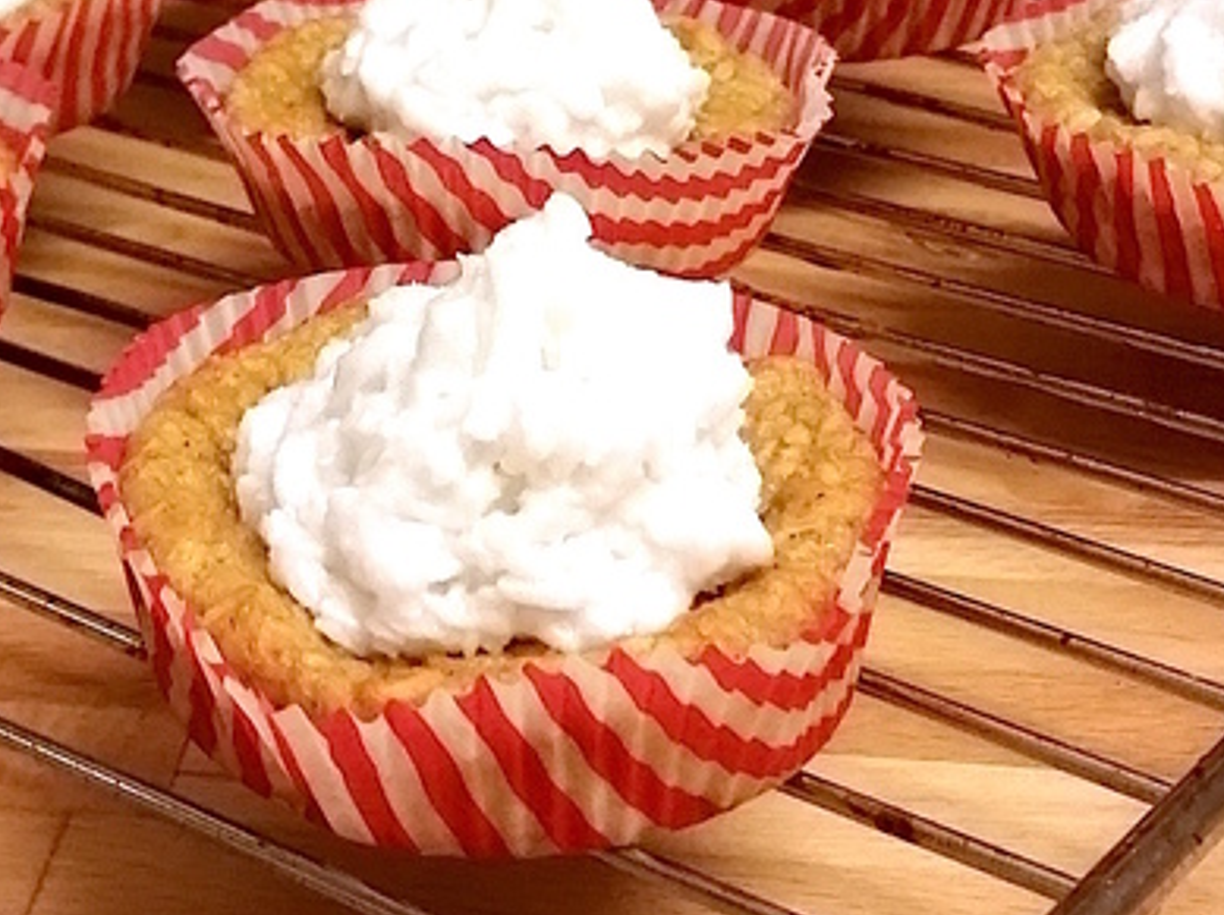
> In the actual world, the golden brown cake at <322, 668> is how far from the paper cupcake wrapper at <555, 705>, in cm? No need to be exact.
2 cm
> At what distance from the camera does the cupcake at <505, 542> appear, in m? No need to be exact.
0.34 m
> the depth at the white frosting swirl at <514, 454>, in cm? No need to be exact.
34 cm
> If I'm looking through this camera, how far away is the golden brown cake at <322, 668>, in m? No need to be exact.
0.34 m
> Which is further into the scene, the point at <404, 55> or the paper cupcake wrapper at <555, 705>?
the point at <404, 55>
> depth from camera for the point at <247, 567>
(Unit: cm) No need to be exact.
35 cm
